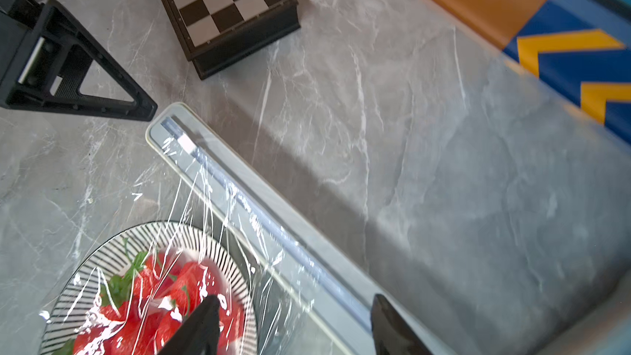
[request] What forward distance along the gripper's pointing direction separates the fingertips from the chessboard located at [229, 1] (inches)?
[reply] Around 13.1 in.
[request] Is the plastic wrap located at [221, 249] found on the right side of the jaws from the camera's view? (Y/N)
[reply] N.
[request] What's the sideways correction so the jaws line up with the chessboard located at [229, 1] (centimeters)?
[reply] Left 9.1 cm.
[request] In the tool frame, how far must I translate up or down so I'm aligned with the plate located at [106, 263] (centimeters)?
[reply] Down 10.4 cm.
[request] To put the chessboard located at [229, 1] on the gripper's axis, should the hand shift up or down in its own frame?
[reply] Up.
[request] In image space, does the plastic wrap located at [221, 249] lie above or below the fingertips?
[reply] Above.
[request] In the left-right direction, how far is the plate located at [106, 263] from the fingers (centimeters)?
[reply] Left 19.0 cm.
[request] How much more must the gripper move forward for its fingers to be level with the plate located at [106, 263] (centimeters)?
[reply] Around 11.9 cm.
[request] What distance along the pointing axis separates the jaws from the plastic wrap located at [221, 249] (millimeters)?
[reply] Around 122 mm.
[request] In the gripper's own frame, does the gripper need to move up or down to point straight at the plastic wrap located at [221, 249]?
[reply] Down.
